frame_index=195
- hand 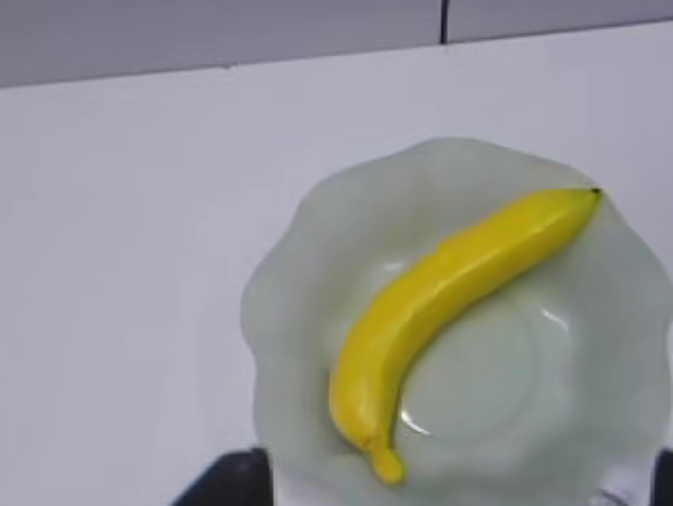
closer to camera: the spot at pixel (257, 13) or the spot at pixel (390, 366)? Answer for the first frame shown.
the spot at pixel (390, 366)
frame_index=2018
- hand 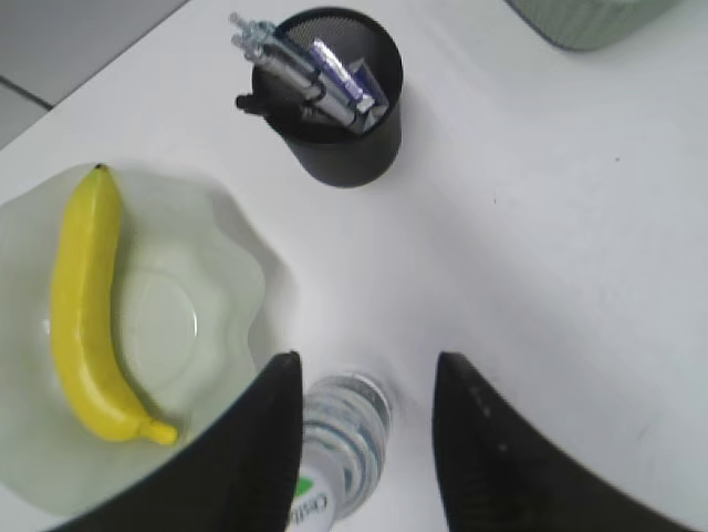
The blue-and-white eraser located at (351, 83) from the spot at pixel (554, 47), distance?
16.2 cm
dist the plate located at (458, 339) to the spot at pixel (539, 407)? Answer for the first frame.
5.7 cm
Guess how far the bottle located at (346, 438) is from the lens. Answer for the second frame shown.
23.5 cm
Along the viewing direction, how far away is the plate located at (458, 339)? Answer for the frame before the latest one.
55.0 cm
